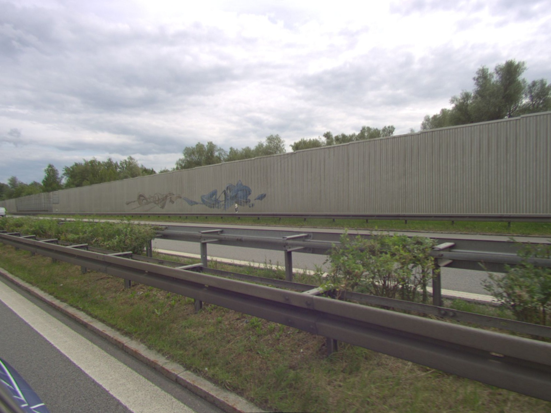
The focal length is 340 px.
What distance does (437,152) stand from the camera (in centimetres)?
1598

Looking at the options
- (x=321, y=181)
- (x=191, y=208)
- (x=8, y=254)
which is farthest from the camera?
(x=191, y=208)

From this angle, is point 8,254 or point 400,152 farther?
point 400,152

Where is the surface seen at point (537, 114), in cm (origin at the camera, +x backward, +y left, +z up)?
(-1334, -1030, 353)

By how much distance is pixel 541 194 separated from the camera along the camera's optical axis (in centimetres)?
1337

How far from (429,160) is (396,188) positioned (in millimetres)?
2106

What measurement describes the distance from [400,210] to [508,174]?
4859 mm

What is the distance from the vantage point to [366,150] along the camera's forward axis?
18.5m

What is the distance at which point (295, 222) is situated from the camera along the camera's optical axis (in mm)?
20060

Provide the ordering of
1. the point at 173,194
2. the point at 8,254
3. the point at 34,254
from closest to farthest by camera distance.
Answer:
the point at 34,254
the point at 8,254
the point at 173,194

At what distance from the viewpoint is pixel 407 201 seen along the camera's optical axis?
17.1 metres

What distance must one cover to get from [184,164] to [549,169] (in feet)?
184

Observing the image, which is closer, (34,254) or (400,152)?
(34,254)

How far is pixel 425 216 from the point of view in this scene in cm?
1460

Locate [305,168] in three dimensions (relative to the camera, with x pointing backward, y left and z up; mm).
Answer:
(-21555, -1873, 2339)

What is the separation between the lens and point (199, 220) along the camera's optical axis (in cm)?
2702

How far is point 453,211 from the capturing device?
615 inches

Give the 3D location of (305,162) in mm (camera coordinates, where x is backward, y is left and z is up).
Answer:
(-21512, -1877, 2691)

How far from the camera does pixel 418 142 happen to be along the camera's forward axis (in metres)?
16.6

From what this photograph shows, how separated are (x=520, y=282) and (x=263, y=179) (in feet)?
71.8

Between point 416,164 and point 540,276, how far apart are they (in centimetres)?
1525

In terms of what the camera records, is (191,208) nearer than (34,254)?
No

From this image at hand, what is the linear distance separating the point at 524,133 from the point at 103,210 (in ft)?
156
